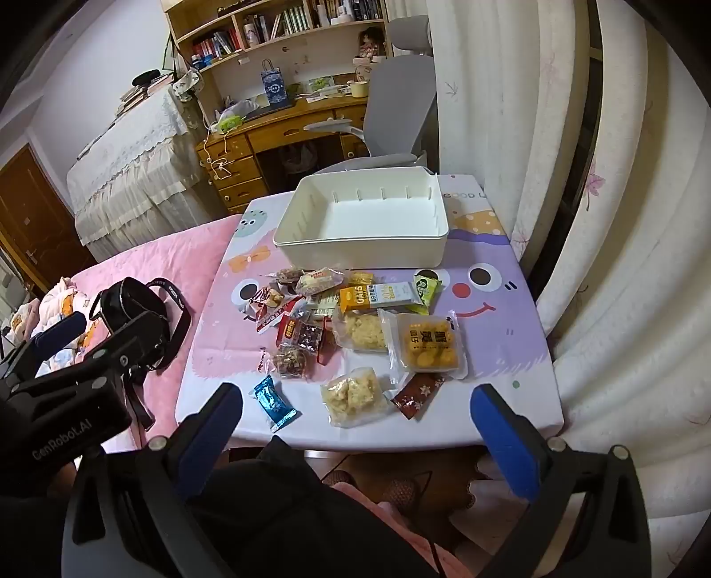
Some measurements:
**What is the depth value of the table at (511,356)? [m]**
The table at (511,356) appears at a camera distance of 0.374 m.

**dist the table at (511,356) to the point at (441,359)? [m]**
Taking depth into account, the table at (511,356) and the point at (441,359) are 0.131 m apart.

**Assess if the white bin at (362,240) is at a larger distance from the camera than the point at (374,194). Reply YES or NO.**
NO.

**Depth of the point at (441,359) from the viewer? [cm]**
Seen from the camera, the point at (441,359) lies at a depth of 35.2 cm.

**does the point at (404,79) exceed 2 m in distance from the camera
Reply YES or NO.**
NO.

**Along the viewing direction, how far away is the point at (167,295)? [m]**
The point at (167,295) lies at roughly 0.795 m from the camera.

